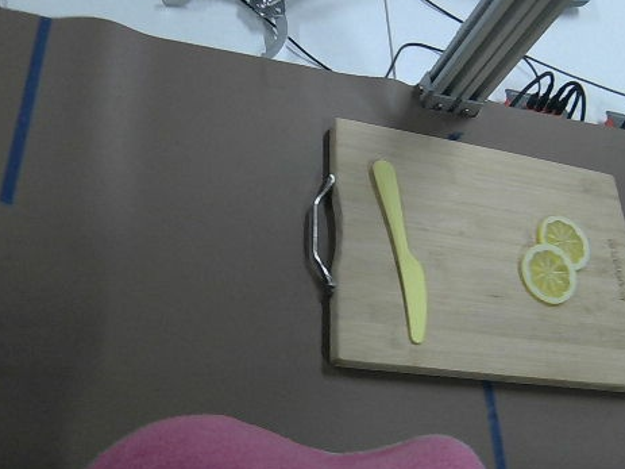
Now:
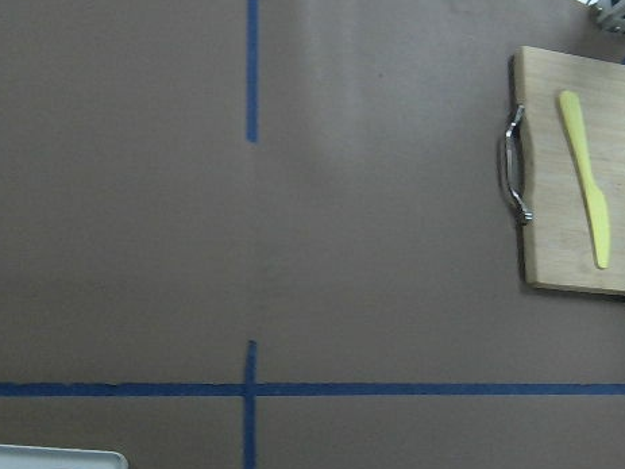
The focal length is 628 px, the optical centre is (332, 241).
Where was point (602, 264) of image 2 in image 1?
[417, 339]
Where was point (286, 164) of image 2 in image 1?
[51, 228]
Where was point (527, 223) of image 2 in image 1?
[332, 295]
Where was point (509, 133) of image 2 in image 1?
[318, 201]
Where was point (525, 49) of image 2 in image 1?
[339, 121]
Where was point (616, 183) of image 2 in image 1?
[434, 254]
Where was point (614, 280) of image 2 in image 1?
[431, 357]
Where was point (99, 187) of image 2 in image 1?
out of view
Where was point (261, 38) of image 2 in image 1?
[41, 101]
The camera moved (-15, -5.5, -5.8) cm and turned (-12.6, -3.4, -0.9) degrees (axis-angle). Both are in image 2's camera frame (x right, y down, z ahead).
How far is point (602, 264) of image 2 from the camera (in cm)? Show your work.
Same point in image 1: (417, 339)
Lens distortion: small
Corrected for the turn = (417, 339) rotated by (12.6, 3.4, 0.9) degrees = (454, 202)
Parallax in x = 454 - 602 = -148 px
Pixels from centre = 454 - 332 = 122 px
Depth = (focal length × move right - pixels from centre × move ahead) / parallax = (628 × (-15) - 122 × (-5.8)) / (-148) = (-9420 - (-707.6)) / (-148) = -8712.4 / (-148) = 58.9 cm
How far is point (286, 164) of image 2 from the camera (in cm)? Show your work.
Same point in image 1: (51, 228)
Lens distortion: small
Corrected for the turn = (51, 228) rotated by (12.6, 3.4, 0.9) degrees = (88, 85)
Parallax in x = 88 - 286 = -198 px
Pixels from centre = 88 - 332 = -244 px
Depth = (focal length × move right - pixels from centre × move ahead) / parallax = (628 × (-15) - (-244) × (-5.8)) / (-198) = (-9420 - 1415.2) / (-198) = -10835.2 / (-198) = 54.7 cm
